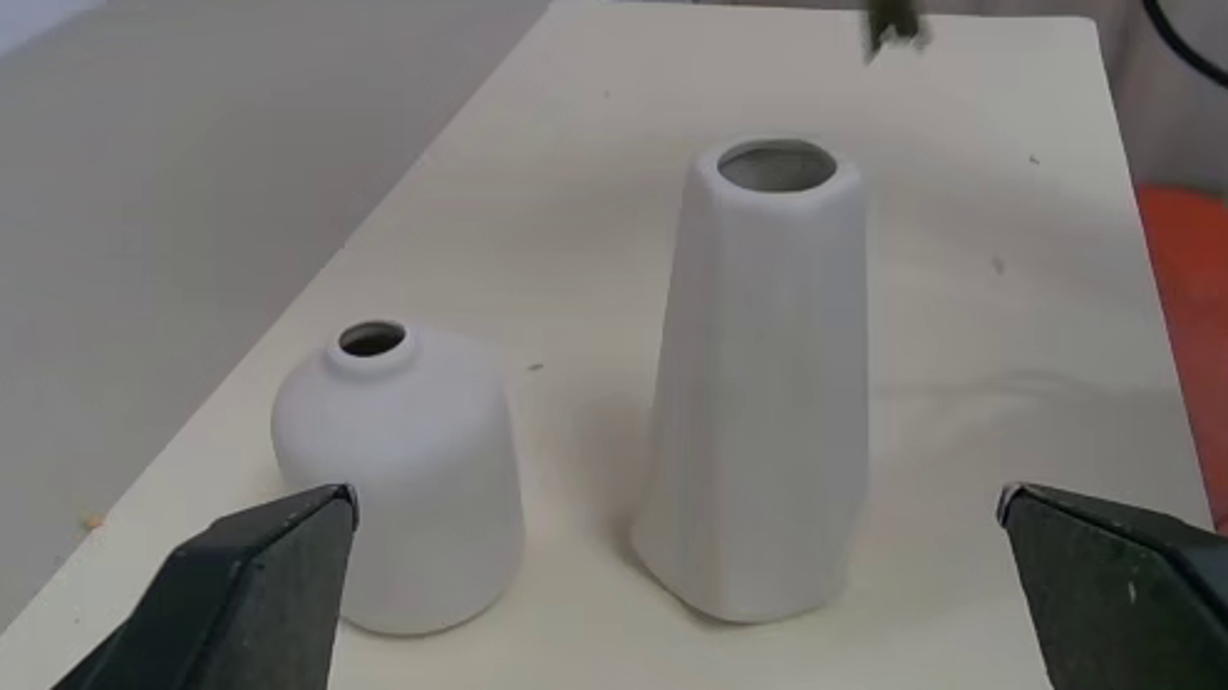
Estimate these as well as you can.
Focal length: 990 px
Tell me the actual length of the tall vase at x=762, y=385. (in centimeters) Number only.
14.0
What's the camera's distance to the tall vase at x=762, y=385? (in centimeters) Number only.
26.0
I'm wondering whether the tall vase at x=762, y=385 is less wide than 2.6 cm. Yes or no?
no
